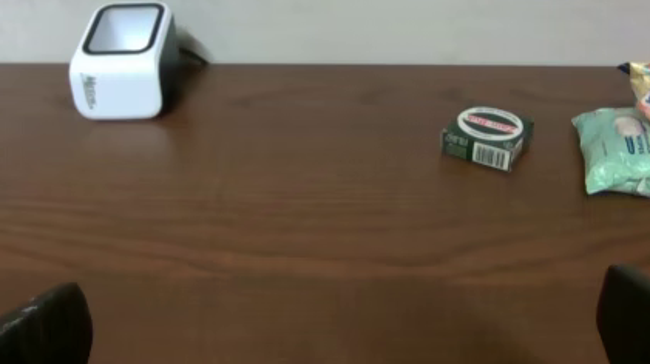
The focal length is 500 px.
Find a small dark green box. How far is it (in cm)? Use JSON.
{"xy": [485, 138], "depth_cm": 42.6}
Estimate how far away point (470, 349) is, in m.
0.278
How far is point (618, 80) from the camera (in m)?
0.572
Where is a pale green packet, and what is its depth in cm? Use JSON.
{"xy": [630, 165], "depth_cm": 37.6}
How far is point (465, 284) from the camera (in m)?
0.319
